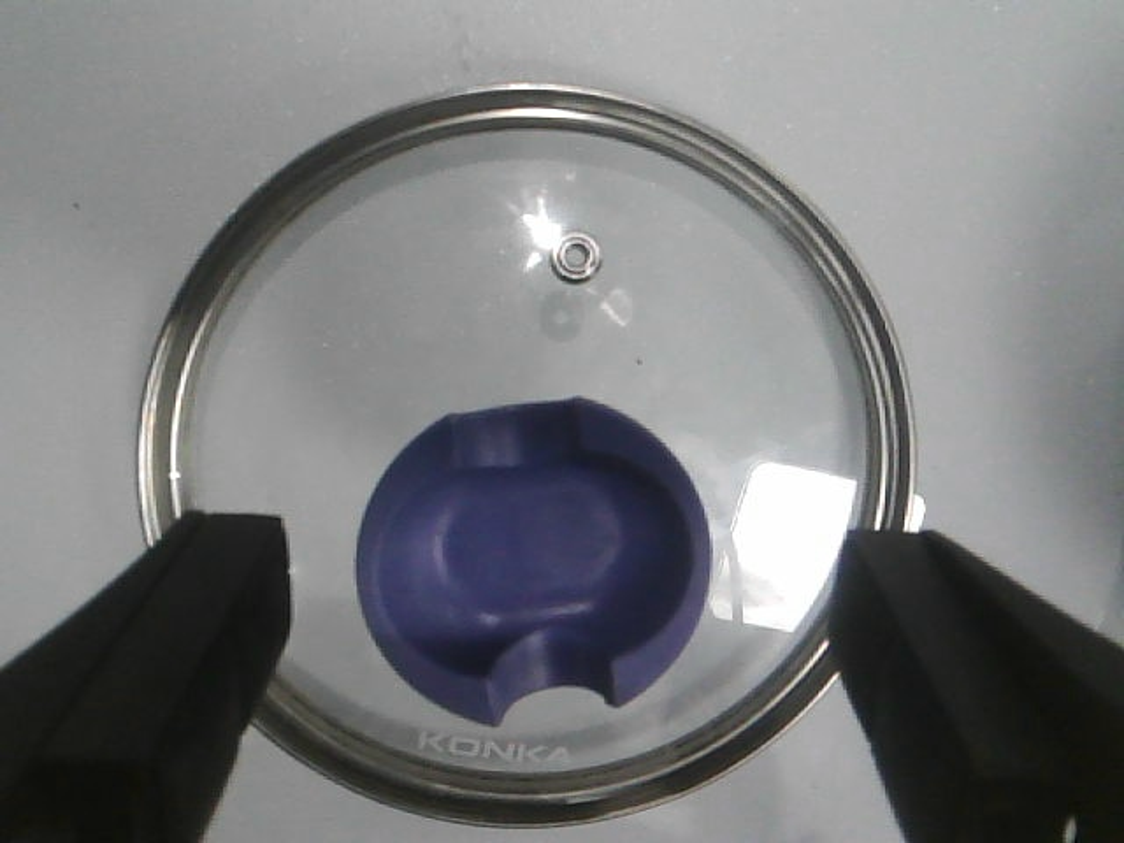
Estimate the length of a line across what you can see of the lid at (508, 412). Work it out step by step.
True size ≈ 17.6 cm
Opposite edges: (343, 132), (721, 772)
Apparent size = √((721 - 343)² + (772 - 132)²) = 743 px
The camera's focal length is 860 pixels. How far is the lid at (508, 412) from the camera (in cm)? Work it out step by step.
Depth = focal length × true size / apparent size = 860 × 17.6 / 743 = 20.4 cm
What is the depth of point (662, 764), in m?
0.218
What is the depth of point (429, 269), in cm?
19.5
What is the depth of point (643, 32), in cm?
18.8
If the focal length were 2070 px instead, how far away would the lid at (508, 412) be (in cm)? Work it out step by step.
Depth = focal length × true size / apparent size = 2070 × 17.6 / 743 = 49.0 cm
